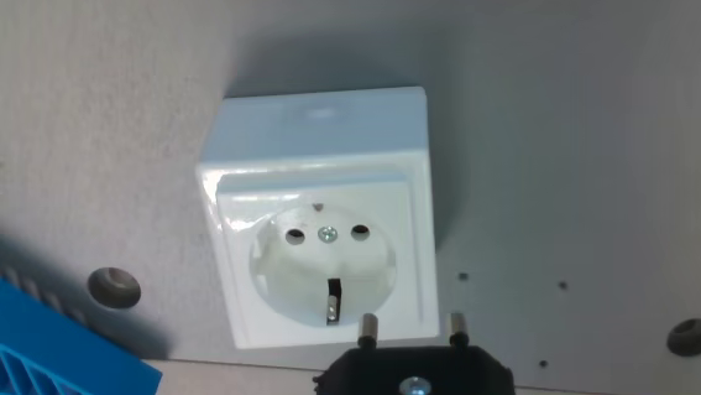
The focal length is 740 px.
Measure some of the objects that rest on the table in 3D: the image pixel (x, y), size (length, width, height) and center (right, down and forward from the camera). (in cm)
1. white power socket: [319, 208], [6.0, 5.9, 5.0], [-0.6, 0.4, 22.4] cm

